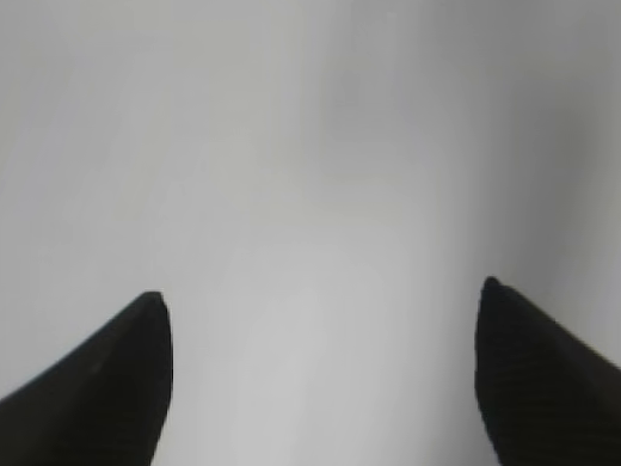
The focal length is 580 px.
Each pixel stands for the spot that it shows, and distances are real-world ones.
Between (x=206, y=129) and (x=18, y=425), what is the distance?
22.7cm

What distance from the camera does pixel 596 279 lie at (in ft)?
0.90

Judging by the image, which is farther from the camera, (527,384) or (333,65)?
(333,65)

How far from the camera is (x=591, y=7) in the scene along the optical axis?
0.26 metres

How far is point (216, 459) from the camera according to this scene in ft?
1.00

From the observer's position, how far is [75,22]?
291 mm

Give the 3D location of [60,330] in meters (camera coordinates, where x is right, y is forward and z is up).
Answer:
(-0.127, 0.307, -0.049)

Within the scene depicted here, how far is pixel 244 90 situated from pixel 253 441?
175mm

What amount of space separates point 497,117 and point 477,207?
0.04 metres

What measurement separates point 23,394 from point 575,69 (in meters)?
0.26

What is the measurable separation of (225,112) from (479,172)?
0.13m

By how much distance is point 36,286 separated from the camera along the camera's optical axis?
306 mm

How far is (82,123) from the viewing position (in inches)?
11.62

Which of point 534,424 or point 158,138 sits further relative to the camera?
point 158,138

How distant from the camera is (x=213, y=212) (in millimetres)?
292

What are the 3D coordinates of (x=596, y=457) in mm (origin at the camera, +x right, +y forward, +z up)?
(36, 75, -28)

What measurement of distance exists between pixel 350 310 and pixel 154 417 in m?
0.18

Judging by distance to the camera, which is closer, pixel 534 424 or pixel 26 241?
pixel 534 424

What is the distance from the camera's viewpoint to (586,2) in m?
0.26

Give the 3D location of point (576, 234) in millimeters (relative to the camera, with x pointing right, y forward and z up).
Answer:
(125, 274, -1)

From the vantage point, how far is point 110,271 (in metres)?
0.30
